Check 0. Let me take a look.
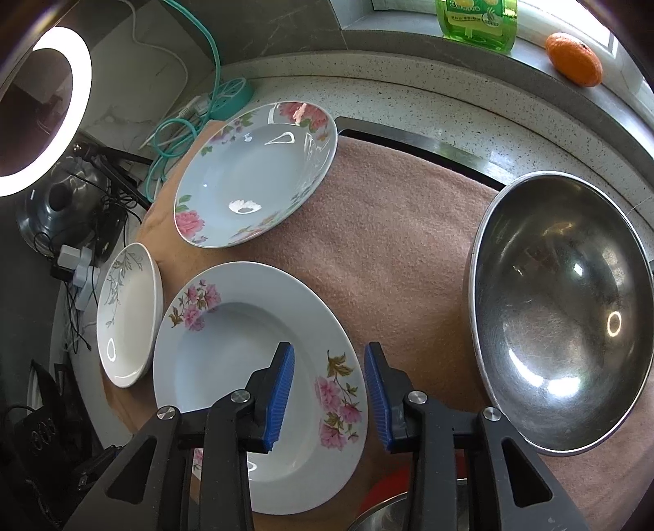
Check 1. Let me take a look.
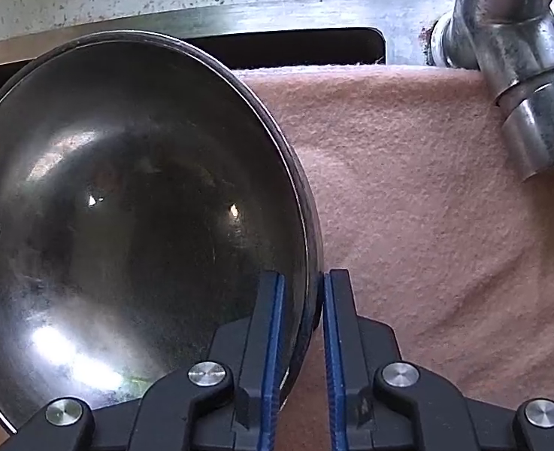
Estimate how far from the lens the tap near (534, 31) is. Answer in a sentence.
The tap near (534, 31) appears at a camera distance of 135 mm.
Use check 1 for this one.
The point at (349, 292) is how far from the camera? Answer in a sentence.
The image puts the point at (349, 292) at a depth of 110 mm.
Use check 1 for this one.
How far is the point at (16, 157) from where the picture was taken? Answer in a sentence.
The camera is separated from the point at (16, 157) by 162 mm.
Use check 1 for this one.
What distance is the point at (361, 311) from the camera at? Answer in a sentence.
The point at (361, 311) is at a depth of 180 mm.
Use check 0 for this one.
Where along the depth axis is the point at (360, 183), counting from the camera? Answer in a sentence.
From the look of it, the point at (360, 183) is 198 mm from the camera.
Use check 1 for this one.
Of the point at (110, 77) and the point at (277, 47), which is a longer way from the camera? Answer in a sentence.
Of the point at (110, 77) and the point at (277, 47), the one farther from the camera is the point at (277, 47).
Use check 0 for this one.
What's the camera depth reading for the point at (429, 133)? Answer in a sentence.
The point at (429, 133) sits 229 mm from the camera.
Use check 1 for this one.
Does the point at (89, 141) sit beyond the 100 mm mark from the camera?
Yes
